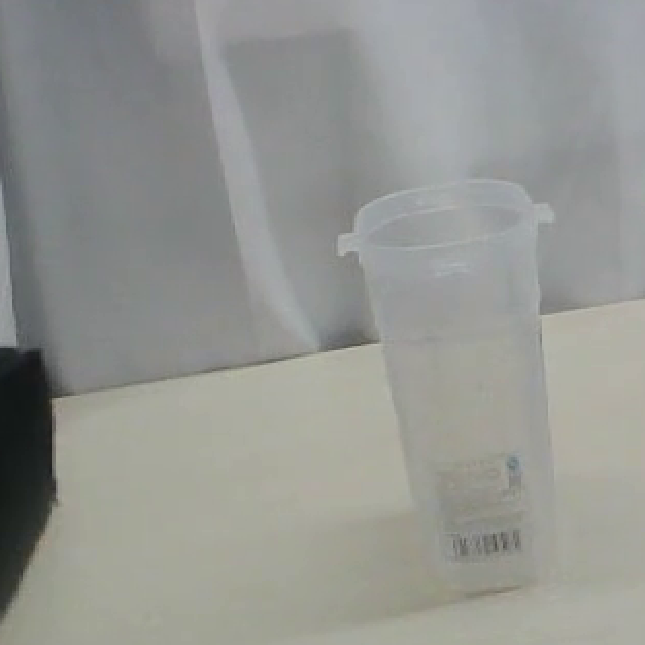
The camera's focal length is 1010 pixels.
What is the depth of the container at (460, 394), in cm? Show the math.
True span ≈ 17.5 cm
Opposite edges: (446, 184), (446, 580)
Apparent span = 580 - 184 = 396 px
Depth = focal length × true span / apparent span = 1010 × 17.5 / 396 = 44.6 cm
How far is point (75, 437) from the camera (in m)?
0.624
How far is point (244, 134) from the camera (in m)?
0.635
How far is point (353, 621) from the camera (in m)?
0.443
